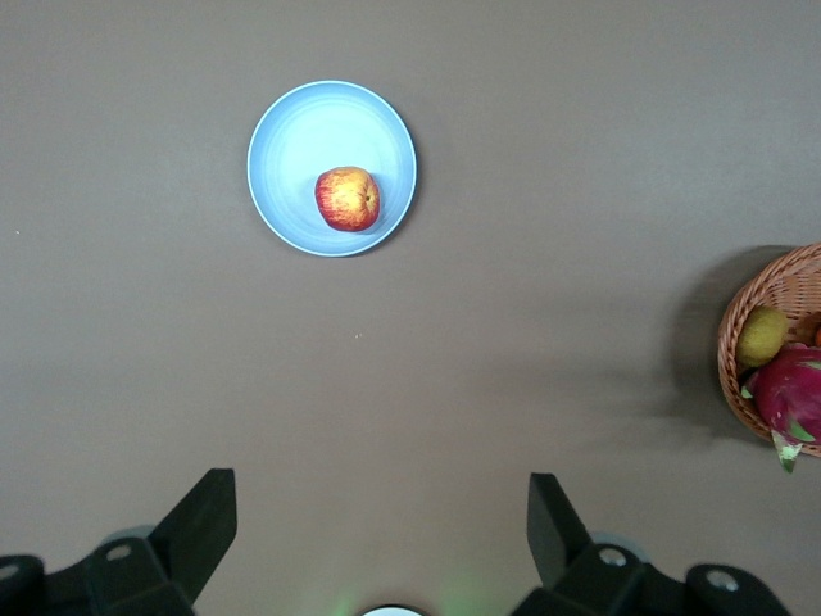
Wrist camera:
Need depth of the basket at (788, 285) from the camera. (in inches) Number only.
22.5
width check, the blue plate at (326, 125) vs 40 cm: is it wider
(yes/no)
no
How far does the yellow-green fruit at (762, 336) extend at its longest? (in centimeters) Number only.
6.8
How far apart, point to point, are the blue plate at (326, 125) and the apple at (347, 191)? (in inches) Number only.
4.4
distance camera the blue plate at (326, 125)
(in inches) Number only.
23.1
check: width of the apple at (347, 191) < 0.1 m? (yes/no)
yes
